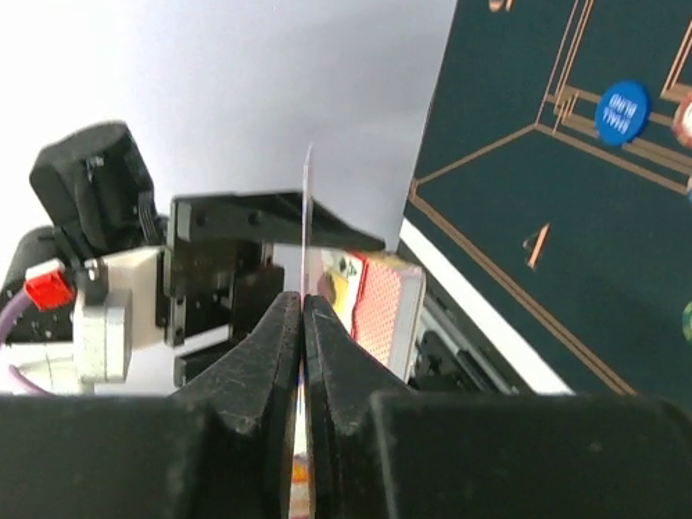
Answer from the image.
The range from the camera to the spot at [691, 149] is 0.38 m.
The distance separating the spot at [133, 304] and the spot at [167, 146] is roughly 0.43 m.
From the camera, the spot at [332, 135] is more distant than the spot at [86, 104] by 0.11 m.
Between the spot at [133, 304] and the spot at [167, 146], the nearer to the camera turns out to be the spot at [133, 304].
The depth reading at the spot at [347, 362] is 0.09 m.
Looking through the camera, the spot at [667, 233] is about 0.40 m away.
